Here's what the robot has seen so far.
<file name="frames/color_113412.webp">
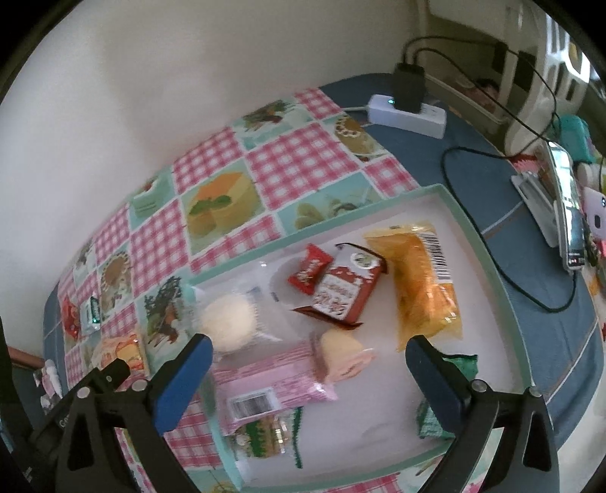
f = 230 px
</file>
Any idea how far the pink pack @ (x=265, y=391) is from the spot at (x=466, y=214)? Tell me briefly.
Around 0.260 m, point to point.
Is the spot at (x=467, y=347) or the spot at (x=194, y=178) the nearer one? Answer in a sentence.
The spot at (x=467, y=347) is nearer.
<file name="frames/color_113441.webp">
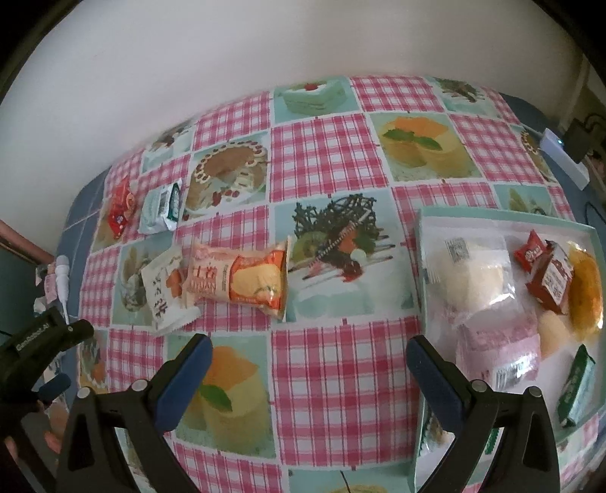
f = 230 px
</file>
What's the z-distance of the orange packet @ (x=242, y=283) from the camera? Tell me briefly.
0.168 m or so.
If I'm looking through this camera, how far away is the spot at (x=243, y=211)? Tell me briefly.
About 0.229 m.
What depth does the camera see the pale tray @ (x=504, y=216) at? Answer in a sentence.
It's 0.152 m away.
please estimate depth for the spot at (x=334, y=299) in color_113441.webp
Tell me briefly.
Close to 0.184 m.
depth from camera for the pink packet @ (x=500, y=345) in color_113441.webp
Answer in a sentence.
It's 0.098 m away.
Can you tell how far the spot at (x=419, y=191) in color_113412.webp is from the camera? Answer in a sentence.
The spot at (x=419, y=191) in color_113412.webp sits about 0.201 m away.
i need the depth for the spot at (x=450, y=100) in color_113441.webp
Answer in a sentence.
I'd estimate 0.227 m.
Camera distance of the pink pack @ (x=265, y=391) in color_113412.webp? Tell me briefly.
Estimated at 0.156 m.
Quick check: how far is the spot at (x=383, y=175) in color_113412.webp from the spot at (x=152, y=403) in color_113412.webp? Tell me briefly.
Close to 0.282 m.
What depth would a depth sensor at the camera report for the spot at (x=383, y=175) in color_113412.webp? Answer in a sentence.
That's 0.247 m.
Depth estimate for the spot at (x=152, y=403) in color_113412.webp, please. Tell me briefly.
Depth: 0.055 m.
